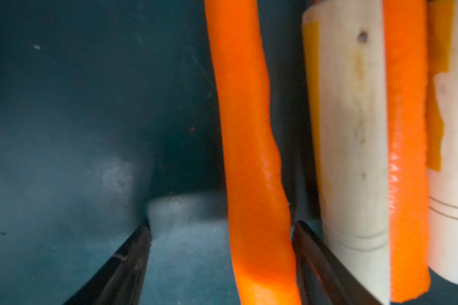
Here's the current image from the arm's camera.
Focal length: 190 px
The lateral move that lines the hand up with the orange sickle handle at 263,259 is 1.9 centimetres right.
